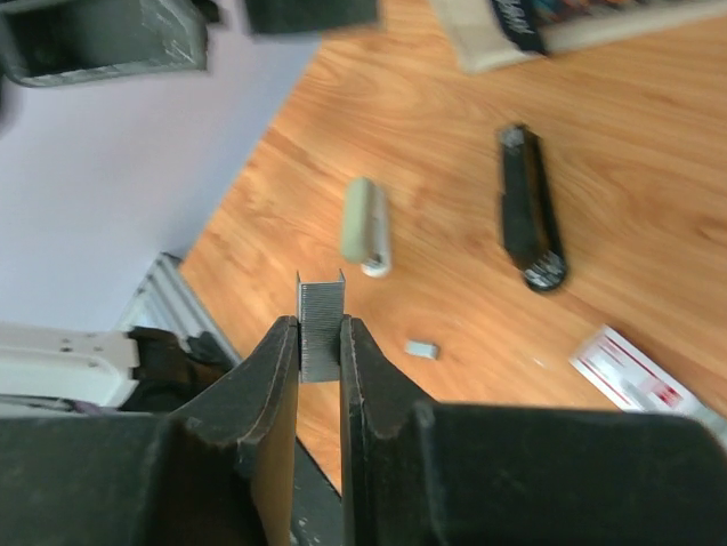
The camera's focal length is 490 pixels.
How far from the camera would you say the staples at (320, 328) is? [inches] 5.4 in
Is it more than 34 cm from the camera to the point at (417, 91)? yes
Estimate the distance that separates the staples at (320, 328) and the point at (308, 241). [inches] 18.6 in
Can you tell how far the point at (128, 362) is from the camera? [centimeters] 46.1 cm
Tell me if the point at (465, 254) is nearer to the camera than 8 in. no
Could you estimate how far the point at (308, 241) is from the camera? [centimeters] 60.3 cm
